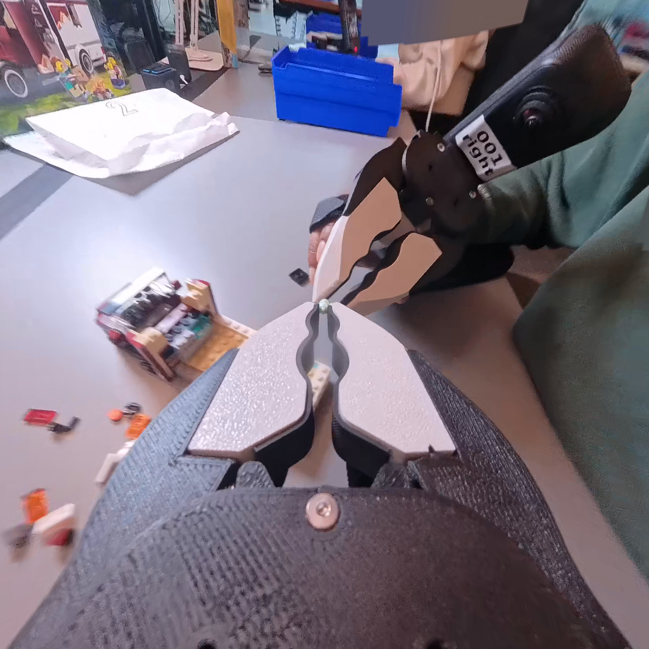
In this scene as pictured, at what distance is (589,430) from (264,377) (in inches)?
10.10

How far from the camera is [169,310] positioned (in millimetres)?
221

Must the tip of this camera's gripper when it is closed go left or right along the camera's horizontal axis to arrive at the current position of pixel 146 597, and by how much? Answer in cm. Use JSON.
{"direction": "left", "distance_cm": 2.6}

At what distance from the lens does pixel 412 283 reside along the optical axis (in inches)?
7.09

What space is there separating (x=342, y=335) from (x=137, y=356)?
0.667 feet

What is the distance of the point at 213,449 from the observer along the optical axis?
2.52 inches

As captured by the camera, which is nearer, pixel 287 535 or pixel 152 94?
pixel 287 535

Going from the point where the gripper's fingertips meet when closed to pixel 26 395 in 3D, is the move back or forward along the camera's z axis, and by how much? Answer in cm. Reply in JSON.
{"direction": "forward", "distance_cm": 5.2}

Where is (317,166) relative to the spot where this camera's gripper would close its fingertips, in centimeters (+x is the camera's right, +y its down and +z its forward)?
(-1.2, -25.6, 31.4)

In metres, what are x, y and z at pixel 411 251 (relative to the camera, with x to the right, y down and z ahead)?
(0.058, -0.048, 0.181)

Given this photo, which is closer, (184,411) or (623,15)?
(184,411)

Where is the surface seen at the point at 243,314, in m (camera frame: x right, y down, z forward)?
(-0.078, -0.010, 0.261)

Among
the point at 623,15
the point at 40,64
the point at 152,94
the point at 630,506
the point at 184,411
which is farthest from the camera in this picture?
the point at 152,94

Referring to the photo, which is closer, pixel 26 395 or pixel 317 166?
pixel 26 395

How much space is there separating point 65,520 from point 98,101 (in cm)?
60.8

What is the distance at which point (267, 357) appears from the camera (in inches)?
3.61

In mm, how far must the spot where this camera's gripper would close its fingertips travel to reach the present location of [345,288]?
159

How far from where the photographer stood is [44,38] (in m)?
0.371

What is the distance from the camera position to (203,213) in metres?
0.345

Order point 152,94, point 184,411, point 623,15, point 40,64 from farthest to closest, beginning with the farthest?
point 152,94 > point 40,64 > point 623,15 > point 184,411

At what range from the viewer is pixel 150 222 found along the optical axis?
1.058ft

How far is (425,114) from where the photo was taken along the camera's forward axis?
0.869 metres

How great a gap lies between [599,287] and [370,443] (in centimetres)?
26.7

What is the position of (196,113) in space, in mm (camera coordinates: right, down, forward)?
(-210, -347, 446)

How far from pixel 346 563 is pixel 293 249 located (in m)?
0.312

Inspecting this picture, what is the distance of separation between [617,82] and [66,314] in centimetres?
38.3

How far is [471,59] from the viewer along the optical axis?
820mm
